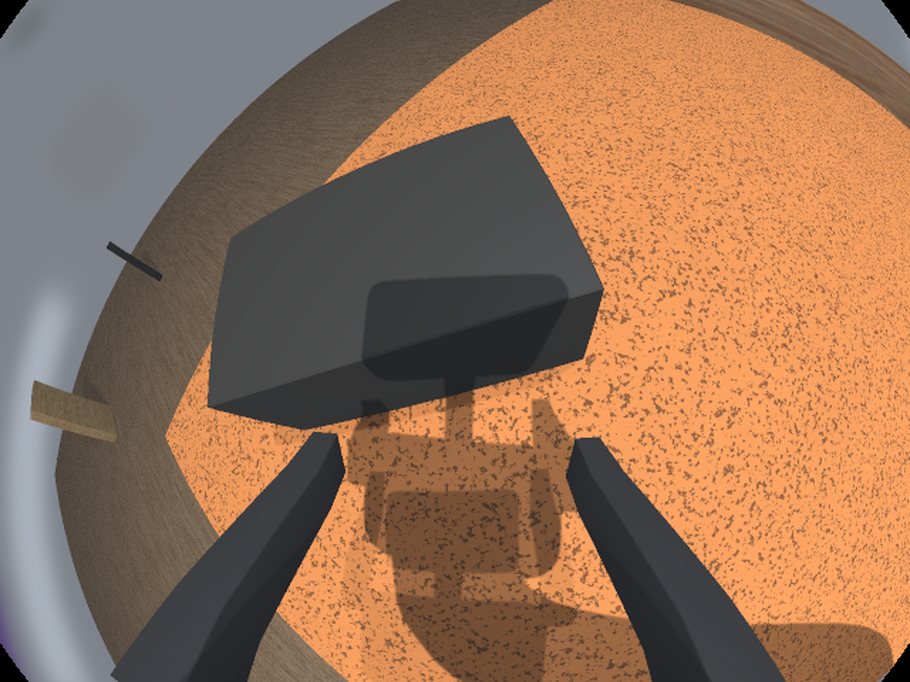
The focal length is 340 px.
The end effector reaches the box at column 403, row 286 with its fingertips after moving 2 centimeters to the left, 5 centimeters up and 4 centimeters forward.
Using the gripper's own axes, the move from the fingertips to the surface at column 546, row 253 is 3 centimeters to the right, 6 centimeters up and 3 centimeters forward.
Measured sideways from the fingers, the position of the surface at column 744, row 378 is 16 centimeters to the right.
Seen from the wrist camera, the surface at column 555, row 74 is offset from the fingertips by 10 centimeters to the right.
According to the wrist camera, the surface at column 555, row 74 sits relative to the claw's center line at 24 centimeters up.
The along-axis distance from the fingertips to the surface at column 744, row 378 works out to 5 centimeters.
